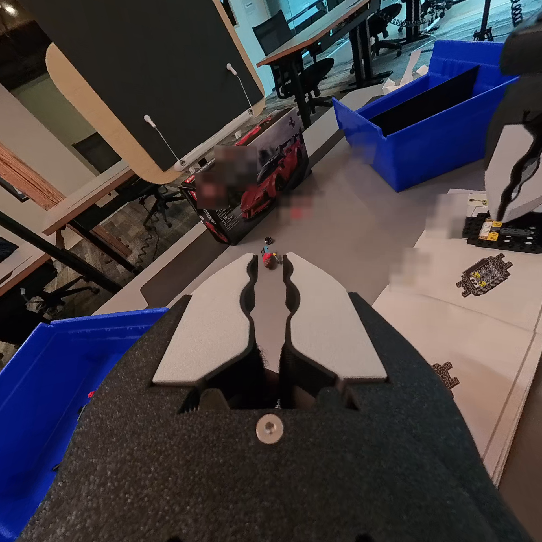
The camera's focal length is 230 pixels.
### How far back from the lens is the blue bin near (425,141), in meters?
Roughly 0.313 m.

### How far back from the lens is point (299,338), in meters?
Roughly 0.075 m.

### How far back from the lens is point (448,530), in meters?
Roughly 0.037 m.

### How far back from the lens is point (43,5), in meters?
Roughly 0.326 m.

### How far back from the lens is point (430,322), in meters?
Roughly 0.231 m.

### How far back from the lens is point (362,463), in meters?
Roughly 0.044 m.

